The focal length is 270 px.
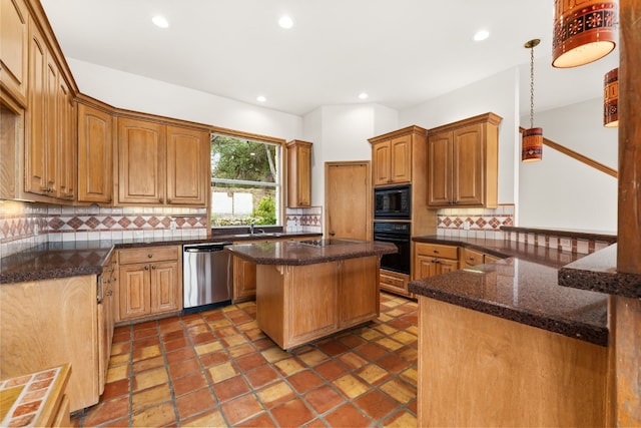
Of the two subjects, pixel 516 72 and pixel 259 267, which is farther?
pixel 516 72

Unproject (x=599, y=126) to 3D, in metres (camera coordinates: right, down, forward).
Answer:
(4.58, -1.43, 4.37)

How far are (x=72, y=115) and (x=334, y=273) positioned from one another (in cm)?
289

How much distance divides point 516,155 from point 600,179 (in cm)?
184

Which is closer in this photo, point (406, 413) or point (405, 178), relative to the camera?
point (406, 413)

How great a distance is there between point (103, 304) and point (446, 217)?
4.11 meters

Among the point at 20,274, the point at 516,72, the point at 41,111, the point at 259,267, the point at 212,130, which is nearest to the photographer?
the point at 20,274

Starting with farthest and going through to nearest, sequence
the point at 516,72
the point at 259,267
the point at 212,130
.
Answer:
the point at 212,130, the point at 516,72, the point at 259,267

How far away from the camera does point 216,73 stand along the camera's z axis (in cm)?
350

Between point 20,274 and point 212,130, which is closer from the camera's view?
point 20,274

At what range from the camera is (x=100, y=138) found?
9.34 feet

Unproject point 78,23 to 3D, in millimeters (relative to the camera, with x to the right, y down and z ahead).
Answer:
(-2332, -1834, 2562)

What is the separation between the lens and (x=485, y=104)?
364 centimetres

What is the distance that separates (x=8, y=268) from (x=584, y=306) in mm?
2843

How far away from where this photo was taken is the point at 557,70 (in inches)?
139

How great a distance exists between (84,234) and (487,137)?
4972 mm

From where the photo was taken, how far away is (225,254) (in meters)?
3.44

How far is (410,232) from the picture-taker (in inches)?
150

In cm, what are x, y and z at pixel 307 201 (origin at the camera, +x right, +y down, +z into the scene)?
(-22, -22, 476)

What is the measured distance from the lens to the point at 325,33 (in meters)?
2.76

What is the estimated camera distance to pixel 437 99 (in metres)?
4.24

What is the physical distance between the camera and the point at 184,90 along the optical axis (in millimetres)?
3846

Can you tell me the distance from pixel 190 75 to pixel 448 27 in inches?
123
